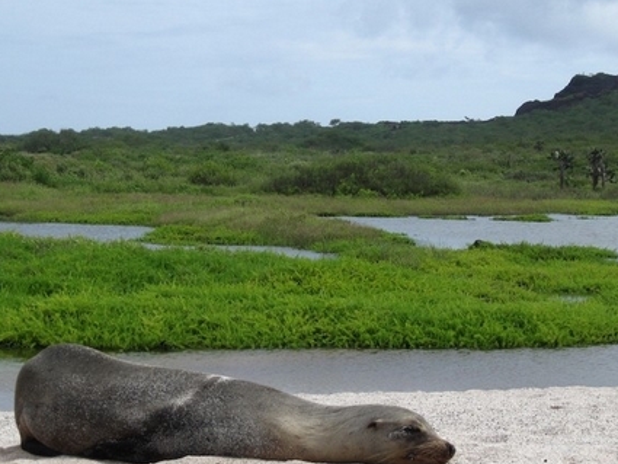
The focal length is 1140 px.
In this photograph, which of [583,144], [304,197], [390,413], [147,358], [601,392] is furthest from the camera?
[583,144]

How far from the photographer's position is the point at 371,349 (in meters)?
12.3

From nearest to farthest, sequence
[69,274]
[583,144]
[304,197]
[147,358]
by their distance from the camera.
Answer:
[147,358] < [69,274] < [304,197] < [583,144]

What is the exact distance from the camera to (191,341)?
1226cm

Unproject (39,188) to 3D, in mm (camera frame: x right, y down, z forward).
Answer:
(-9266, -1502, 39179)

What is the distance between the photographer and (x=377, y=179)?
132ft

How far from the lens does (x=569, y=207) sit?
1400 inches

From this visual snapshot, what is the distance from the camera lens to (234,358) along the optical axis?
38.4 ft

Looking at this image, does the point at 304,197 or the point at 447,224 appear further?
the point at 304,197

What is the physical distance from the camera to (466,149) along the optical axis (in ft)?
245

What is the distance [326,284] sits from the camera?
15.3m

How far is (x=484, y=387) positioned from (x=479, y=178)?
42691mm

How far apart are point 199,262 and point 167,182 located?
1101 inches

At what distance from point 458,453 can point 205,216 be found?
806 inches

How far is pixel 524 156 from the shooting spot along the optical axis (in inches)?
2524

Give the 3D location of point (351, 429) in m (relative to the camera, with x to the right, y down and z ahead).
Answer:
(0.24, 1.14, 6.54)

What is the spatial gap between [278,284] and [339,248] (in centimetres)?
559

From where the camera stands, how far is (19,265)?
1561 cm

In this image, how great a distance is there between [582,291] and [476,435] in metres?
9.63

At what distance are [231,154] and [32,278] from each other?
1760 inches

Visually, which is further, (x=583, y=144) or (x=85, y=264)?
(x=583, y=144)

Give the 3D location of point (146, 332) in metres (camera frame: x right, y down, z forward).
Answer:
(-1.75, 1.08, 12.25)

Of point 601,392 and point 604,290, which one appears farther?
point 604,290
